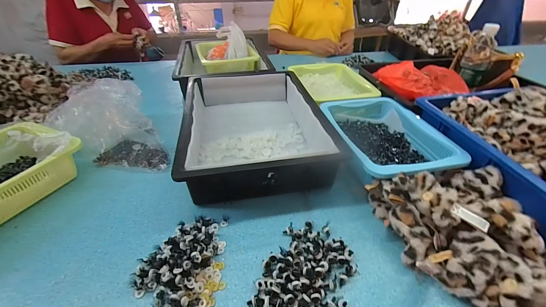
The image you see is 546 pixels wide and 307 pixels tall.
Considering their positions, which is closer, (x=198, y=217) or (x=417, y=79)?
(x=198, y=217)

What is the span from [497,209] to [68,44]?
5.047 feet

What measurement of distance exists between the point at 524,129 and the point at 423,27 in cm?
89.4

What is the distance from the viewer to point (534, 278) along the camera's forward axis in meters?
0.30

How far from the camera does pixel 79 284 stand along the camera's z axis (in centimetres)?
36.1

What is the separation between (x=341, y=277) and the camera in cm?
36.2

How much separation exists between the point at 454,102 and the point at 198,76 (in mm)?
645

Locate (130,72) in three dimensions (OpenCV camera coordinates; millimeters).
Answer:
(-562, -319, 1013)

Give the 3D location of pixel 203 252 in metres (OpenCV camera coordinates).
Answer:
(-0.105, 0.150, 0.388)

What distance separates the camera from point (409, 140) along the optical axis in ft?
1.96

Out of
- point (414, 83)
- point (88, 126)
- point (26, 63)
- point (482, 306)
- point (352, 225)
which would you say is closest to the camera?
point (482, 306)

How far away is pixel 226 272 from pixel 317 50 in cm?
106.1

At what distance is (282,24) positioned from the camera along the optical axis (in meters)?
1.21

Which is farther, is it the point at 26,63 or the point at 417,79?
the point at 26,63

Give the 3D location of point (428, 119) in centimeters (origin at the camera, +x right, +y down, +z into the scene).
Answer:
(34.7, -7.5, 57.5)

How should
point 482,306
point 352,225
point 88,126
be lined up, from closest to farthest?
point 482,306
point 352,225
point 88,126

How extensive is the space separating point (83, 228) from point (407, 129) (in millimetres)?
684

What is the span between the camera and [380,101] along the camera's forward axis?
0.66 metres

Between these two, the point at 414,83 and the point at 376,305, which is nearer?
the point at 376,305

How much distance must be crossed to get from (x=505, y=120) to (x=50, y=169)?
85.5cm

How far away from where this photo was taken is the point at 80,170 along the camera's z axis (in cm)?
54.3

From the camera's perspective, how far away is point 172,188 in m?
0.52

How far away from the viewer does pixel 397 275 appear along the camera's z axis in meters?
0.37
